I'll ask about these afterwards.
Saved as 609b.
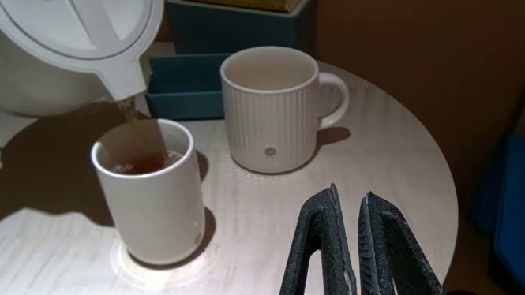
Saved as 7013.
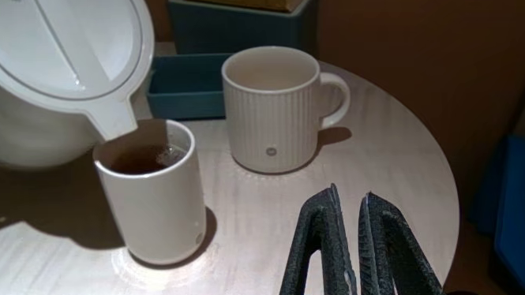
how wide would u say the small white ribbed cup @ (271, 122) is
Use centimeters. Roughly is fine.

12

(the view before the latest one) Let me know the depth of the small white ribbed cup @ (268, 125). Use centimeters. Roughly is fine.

46

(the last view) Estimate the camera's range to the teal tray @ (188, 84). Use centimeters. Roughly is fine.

59

